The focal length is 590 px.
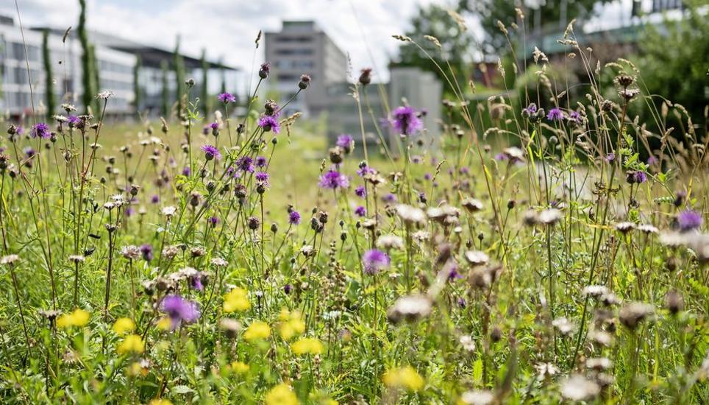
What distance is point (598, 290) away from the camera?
5.21ft

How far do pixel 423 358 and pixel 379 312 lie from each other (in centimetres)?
61

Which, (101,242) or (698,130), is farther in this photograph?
(698,130)

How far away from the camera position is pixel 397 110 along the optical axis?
231 centimetres

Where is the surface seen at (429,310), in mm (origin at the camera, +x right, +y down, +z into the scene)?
(147, 212, 1166)

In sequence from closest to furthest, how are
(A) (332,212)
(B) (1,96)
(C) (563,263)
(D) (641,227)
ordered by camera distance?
(D) (641,227)
(C) (563,263)
(A) (332,212)
(B) (1,96)

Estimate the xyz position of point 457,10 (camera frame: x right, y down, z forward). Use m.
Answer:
(6.62, -12.28, 38.06)

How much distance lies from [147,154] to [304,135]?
17.1m

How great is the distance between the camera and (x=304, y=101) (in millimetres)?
77312

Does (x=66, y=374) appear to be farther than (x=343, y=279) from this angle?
No

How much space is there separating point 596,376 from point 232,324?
2.74ft

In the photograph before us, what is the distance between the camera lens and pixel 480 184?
409 cm

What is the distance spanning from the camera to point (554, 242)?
7.01 feet

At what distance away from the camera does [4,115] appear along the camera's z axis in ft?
11.9

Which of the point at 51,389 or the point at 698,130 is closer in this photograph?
the point at 51,389

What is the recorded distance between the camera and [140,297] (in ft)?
6.75

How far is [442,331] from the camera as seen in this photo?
4.43ft

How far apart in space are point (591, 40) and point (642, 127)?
15.2 meters

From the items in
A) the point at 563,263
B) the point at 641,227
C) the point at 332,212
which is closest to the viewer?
the point at 641,227

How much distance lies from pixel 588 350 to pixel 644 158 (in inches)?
204

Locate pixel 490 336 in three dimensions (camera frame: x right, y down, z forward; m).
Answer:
(0.41, 0.40, 1.78)

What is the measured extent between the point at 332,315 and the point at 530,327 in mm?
629

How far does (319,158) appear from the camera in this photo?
38.3 feet
